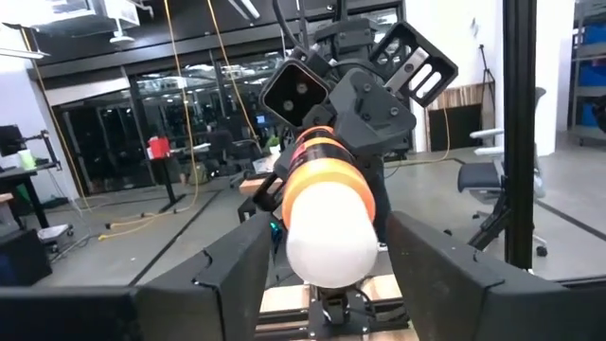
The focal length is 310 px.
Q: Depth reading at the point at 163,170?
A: roughly 15.7 feet
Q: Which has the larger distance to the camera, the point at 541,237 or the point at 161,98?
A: the point at 161,98
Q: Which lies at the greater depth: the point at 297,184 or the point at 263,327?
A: the point at 263,327
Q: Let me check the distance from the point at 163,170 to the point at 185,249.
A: roughly 6.6 feet
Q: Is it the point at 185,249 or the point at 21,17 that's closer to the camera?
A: the point at 185,249
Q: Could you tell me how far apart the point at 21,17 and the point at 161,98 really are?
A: roughly 6.1 feet
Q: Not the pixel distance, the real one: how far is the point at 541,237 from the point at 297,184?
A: roughly 10.0 feet
